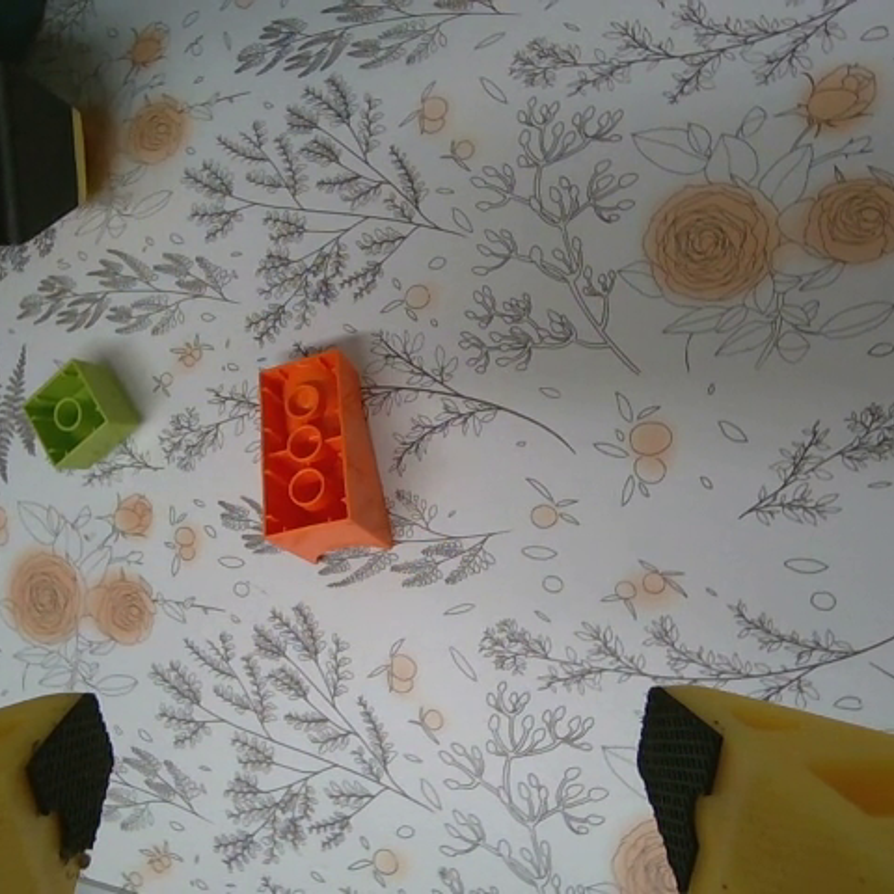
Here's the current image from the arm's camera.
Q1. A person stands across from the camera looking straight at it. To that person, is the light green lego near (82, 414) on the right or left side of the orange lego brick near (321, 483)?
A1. Right

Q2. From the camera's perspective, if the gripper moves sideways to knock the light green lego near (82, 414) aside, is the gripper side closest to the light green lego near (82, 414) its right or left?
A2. Left

